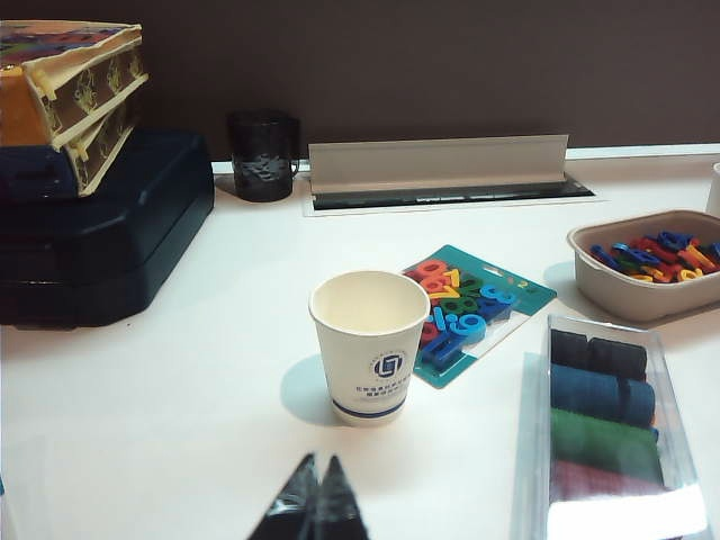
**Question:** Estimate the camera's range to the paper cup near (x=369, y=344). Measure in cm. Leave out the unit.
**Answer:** 29.2

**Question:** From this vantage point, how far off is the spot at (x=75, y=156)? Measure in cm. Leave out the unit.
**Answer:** 42.0

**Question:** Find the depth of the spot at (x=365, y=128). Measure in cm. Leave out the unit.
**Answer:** 71.1

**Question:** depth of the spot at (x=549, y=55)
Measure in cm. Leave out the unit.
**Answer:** 69.4

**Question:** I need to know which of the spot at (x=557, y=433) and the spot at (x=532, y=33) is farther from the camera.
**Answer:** spot at (x=532, y=33)

